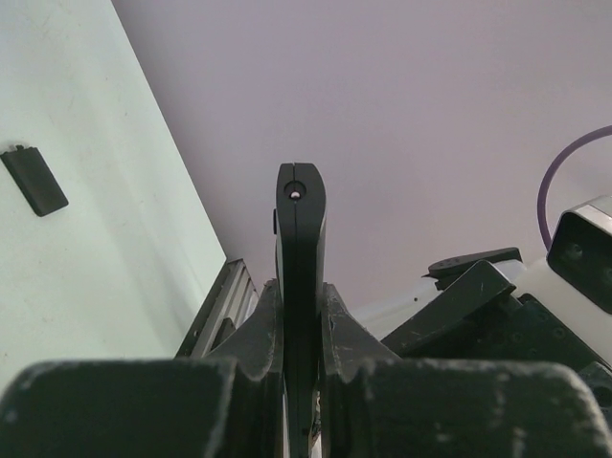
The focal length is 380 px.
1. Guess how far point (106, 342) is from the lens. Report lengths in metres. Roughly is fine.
0.34 metres
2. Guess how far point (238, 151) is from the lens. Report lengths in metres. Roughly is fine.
0.73 metres
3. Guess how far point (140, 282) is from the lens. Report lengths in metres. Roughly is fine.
0.42 metres
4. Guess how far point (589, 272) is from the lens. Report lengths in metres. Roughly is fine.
0.18 metres
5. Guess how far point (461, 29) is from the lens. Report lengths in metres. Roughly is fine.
0.66 metres
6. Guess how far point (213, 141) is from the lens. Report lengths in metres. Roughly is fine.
0.72 metres
